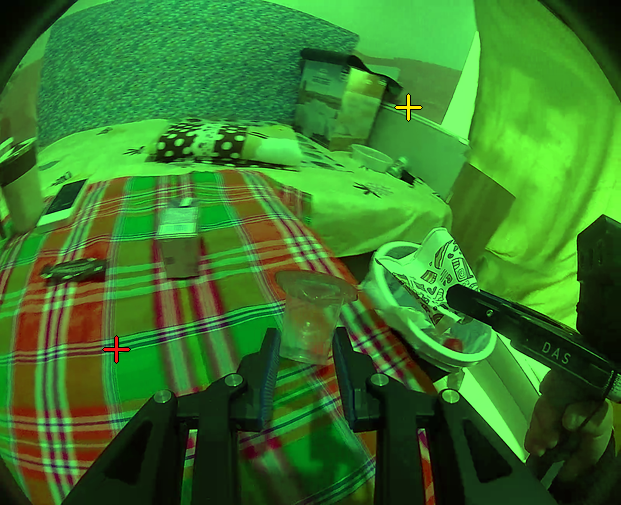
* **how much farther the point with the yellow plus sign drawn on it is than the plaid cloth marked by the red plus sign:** 908 millimeters
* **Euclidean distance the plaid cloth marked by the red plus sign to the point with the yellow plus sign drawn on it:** 1549 millimeters
